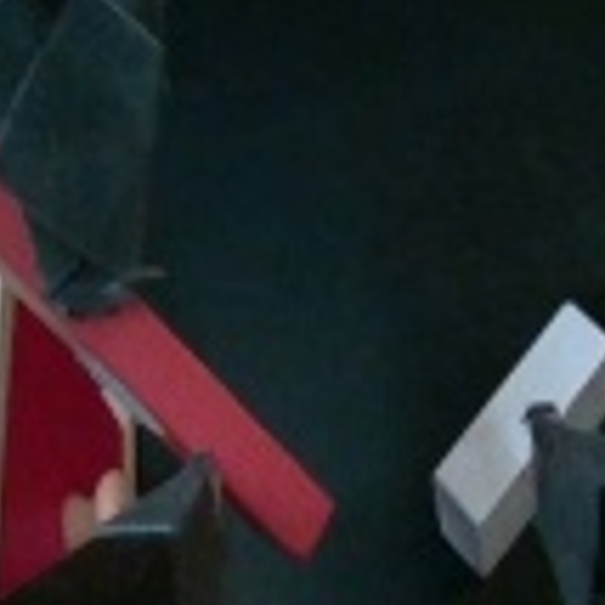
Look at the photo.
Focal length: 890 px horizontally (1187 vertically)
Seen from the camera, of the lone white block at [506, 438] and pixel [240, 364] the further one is pixel [240, 364].
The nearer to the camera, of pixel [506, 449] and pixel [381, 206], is pixel [506, 449].
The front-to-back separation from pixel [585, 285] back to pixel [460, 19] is 8 cm.
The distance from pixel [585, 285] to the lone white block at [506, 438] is 9 cm.
